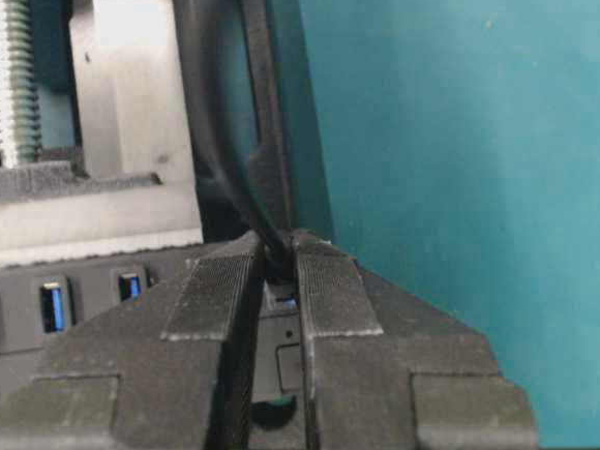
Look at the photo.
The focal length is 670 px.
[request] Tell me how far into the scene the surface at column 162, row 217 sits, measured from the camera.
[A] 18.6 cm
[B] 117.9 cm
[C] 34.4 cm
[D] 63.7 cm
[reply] [A] 18.6 cm
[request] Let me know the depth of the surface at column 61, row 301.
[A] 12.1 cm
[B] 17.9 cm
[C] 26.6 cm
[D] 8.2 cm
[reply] [B] 17.9 cm
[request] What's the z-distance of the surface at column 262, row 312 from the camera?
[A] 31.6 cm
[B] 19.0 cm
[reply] [B] 19.0 cm
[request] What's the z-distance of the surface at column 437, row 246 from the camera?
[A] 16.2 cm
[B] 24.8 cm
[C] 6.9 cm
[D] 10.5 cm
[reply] [B] 24.8 cm
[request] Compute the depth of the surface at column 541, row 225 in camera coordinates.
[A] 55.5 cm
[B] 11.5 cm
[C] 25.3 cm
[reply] [C] 25.3 cm
